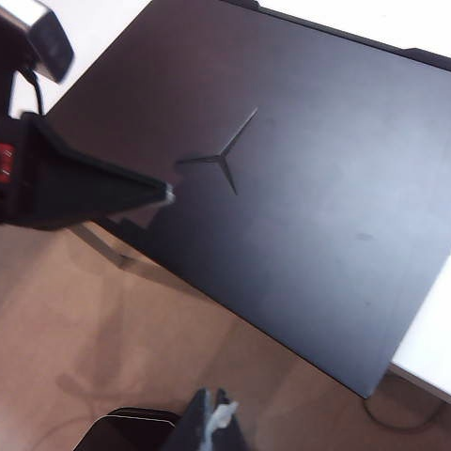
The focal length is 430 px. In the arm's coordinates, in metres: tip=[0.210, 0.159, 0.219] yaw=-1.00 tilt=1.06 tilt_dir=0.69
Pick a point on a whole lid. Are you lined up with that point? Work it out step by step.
Whole lid: at (318, 198)
Spot straight below the gripper: (295, 430)
Offset right in the picture ≈ 0.021 m
Offset up in the picture ≈ 0.147 m
Picture right, in the arm's axes = (cos(yaw), sin(yaw)) = (cos(-1.00), sin(-1.00)) = (0.540, -0.841)
Picture up, in the arm's axes = (-sin(yaw), cos(yaw)) = (0.841, 0.540)
Move = offset right × picture right + offset up × picture up = 0.021 × (0.540, -0.841) + 0.147 × (0.841, 0.540) = (0.135, 0.062) m
Target = tip + move = (0.210, 0.159) + (0.135, 0.062) = (0.345, 0.221) m
Distance to move = √(0.135² + 0.062²) = 0.149 m
Lined up (within 0.02 m)? 0.149 ≥ 0.02, so no
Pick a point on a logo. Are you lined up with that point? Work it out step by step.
Logo: at (224, 160)
Spot straight below the gripper: (295, 430)
Offset right in the picture ≈ -0.051 m
Offset up in the picture ≈ 0.192 m
Picture right, in the arm's axes = (cos(yaw), sin(yaw)) = (cos(-1.00), sin(-1.00)) = (0.540, -0.841)
Picture up, in the arm's axes = (-sin(yaw), cos(yaw)) = (0.841, 0.540)
Move = offset right × picture right + offset up × picture up = -0.051 × (0.540, -0.841) + 0.192 × (0.841, 0.540) = (0.134, 0.147) m
Target = tip + move = (0.210, 0.159) + (0.134, 0.147) = (0.344, 0.306) m
Distance to move = √(0.134² + 0.147²) = 0.199 m
Lined up (within 0.02 m)? 0.199 ≥ 0.02, so no
